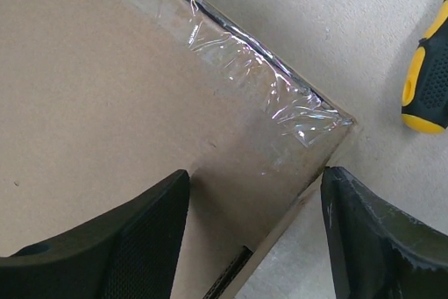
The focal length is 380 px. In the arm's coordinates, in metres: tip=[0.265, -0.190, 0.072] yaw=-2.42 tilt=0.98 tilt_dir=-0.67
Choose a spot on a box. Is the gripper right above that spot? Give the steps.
Box: pixel (88, 86)
Where the gripper would land: (261, 173)
Gap right in the picture ≈ -0.076 m
Gap up in the picture ≈ 0.038 m
Picture right, in the arm's axes = (cos(yaw), sin(yaw)) = (cos(-2.42), sin(-2.42)) = (-0.751, -0.661)
Picture up, in the arm's axes = (-sin(yaw), cos(yaw)) = (0.661, -0.751)
Move = gap right × picture right + gap up × picture up = -0.076 × (-0.751, -0.661) + 0.038 × (0.661, -0.751) = (0.082, 0.022) m
Goal = tip + move = (0.265, -0.190) + (0.082, 0.022) = (0.347, -0.168) m
Distance to move = √(0.082² + 0.022²) = 0.085 m
Lined up (within 0.02 m)? 0.085 ≥ 0.02, so no
